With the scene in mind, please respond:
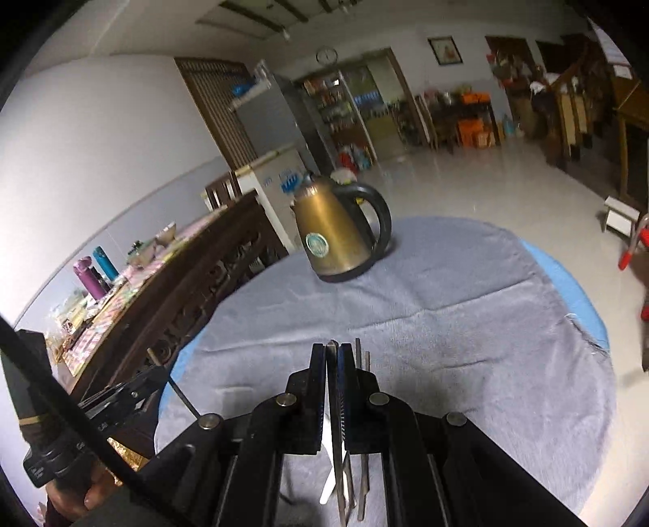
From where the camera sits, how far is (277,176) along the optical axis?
190.4 cm

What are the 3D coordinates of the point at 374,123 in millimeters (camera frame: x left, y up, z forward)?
(-853, 3033, 3893)

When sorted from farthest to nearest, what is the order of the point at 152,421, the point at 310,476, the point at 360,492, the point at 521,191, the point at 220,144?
the point at 220,144, the point at 521,191, the point at 152,421, the point at 310,476, the point at 360,492

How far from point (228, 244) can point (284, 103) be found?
2.38 meters

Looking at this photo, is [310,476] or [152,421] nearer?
[310,476]

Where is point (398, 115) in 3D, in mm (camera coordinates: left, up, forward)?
(-1274, 3145, 3678)

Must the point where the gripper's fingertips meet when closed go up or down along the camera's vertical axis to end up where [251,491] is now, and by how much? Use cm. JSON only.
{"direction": "down", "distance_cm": 1.9}

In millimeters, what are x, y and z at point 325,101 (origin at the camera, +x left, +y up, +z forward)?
(61, 3328, 3598)

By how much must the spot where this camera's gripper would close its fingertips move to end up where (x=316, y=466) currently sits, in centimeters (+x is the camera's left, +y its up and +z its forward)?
(1.6, -19.2, 12.6)

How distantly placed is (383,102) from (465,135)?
5.318 feet

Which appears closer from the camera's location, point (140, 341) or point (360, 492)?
point (360, 492)

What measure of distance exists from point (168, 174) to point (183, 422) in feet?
6.37

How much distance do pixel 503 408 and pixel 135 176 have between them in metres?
2.13

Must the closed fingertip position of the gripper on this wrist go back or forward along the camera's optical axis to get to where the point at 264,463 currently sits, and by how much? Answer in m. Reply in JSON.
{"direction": "back", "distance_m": 0.070}

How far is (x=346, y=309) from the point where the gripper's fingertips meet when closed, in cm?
34.0

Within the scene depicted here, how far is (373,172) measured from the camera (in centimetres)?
347.0

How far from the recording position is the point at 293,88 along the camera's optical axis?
249.7cm

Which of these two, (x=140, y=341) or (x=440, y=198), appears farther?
(x=440, y=198)

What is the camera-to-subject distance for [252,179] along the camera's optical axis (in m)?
1.60

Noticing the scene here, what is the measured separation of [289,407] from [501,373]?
11.53 inches

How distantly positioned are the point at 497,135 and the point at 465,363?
4.10 metres

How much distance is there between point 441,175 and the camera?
2.43 meters

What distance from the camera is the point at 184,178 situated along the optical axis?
172.2 centimetres

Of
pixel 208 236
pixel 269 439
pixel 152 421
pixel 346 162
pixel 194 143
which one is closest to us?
pixel 269 439

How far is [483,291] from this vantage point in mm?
356

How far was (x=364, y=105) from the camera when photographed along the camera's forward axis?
367.3 cm

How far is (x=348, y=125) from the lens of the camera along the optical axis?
3.84m
